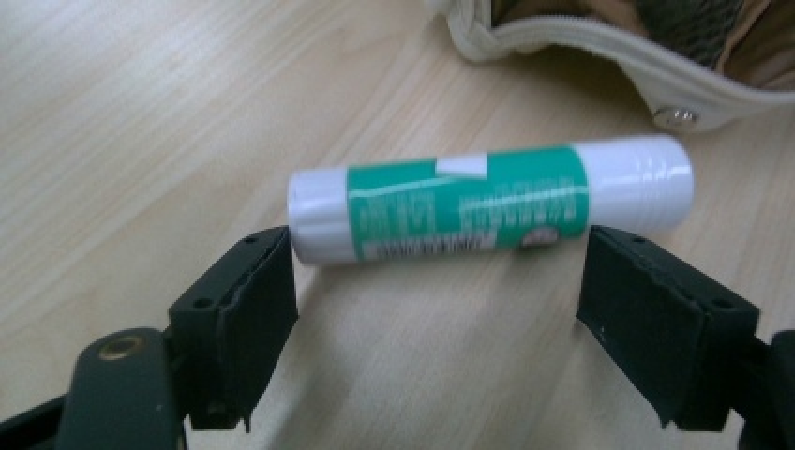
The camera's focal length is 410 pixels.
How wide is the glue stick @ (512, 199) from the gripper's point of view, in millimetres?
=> Around 25 millimetres.
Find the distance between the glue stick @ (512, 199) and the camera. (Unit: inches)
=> Around 4.1 inches.
